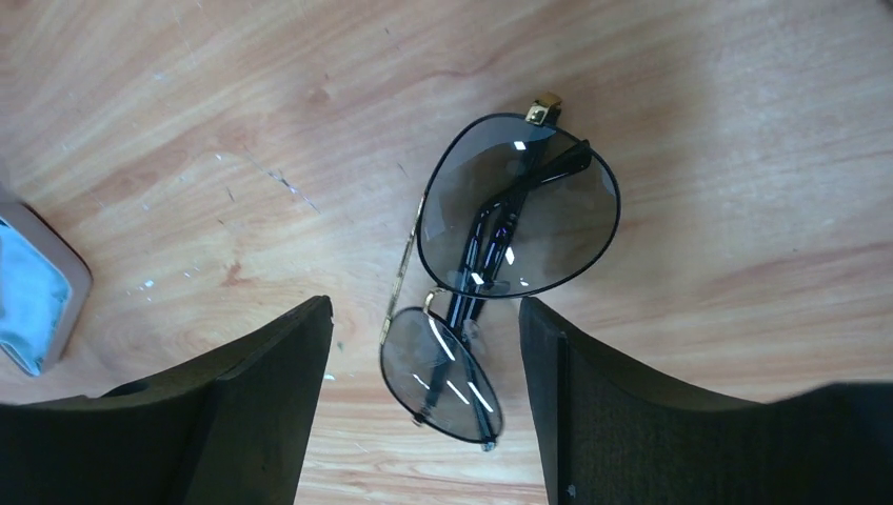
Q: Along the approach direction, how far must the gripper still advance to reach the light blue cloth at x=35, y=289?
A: 9.4cm
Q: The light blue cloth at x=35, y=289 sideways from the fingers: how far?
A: 27.1cm left
